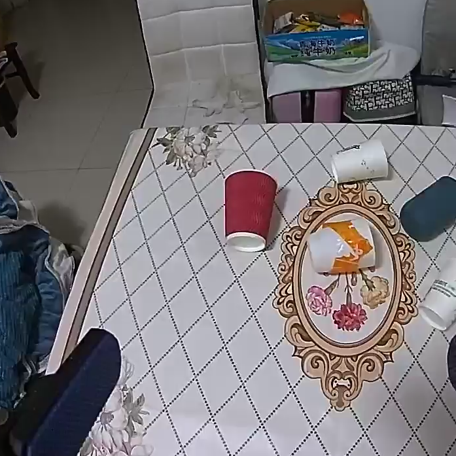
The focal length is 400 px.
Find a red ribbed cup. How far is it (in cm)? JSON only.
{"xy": [248, 209], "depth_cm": 60.2}
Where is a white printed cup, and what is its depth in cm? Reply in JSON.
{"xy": [451, 293], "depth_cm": 50.6}
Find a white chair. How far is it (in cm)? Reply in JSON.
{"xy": [200, 44], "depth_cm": 121.8}
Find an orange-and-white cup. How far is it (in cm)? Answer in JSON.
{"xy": [339, 249], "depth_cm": 55.1}
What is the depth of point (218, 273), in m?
0.611
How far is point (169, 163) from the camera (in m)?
0.745
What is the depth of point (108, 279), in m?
0.614
